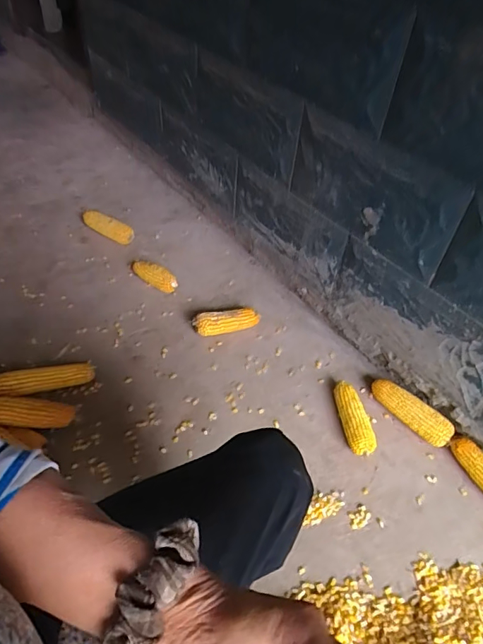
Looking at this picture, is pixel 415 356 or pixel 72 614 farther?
pixel 415 356

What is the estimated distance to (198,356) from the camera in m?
1.133

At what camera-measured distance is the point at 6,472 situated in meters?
0.261

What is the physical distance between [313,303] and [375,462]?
0.441 m

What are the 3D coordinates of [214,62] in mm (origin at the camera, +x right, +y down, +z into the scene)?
(-63, -604, 1048)

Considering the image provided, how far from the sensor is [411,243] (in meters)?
0.843

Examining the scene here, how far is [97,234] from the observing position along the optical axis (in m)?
1.415

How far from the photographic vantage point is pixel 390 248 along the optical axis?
2.956ft

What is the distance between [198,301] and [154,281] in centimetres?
13.8

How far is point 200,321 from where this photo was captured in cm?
113.9

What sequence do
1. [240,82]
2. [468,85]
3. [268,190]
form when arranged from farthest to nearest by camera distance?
[268,190], [240,82], [468,85]

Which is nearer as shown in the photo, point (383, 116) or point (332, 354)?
point (383, 116)

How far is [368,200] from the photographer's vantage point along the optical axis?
35.54 inches

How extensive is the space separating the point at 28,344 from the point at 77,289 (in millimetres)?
228

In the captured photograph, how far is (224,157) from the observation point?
124.6 cm

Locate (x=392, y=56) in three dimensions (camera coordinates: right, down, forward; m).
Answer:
(0.254, -0.446, 0.755)

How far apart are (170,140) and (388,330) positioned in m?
0.889

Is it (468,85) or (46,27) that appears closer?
(468,85)

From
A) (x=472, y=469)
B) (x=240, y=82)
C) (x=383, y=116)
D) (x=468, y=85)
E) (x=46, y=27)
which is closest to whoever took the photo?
(x=468, y=85)

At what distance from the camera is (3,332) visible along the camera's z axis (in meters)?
1.111

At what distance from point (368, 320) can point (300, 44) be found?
0.595m

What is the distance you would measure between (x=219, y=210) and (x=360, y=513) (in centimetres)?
97.4

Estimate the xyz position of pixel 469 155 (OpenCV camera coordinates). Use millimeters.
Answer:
(360, -263, 711)
